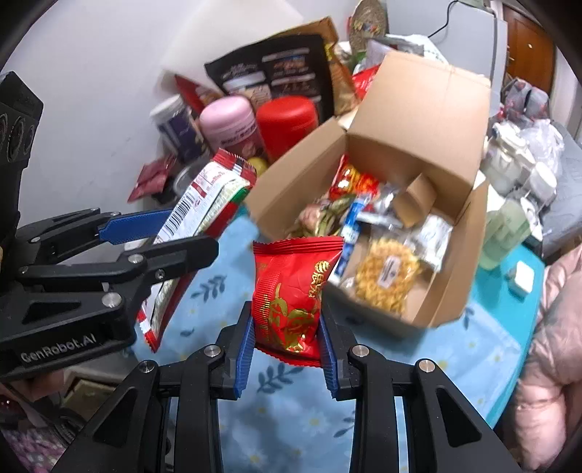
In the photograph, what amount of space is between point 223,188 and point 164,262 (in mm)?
52

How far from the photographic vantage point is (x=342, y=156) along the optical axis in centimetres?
36.1

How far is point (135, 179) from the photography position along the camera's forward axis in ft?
1.30

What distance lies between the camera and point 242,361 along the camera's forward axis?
75mm

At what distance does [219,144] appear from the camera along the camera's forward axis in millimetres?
385

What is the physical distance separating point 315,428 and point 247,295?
21.5 centimetres

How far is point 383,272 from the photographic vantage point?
0.26 m

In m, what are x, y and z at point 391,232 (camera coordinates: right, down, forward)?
(0.142, -0.022, 0.279)

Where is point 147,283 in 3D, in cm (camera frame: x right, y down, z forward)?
(-5.7, 1.4, 7.9)

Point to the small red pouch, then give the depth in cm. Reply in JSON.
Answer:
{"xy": [293, 291], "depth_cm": 9.6}

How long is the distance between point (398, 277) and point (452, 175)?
0.18m

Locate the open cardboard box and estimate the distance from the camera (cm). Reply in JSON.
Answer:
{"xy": [411, 120], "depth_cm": 28.2}

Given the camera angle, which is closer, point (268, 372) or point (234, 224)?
point (268, 372)

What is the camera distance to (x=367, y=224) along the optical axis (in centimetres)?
32.0

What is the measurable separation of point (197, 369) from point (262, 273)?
0.06 metres

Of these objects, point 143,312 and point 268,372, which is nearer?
point 143,312

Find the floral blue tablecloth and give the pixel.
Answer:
[473, 349]

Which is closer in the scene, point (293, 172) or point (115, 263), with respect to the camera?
point (115, 263)

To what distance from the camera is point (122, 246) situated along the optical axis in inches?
17.41

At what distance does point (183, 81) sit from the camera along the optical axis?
327 mm
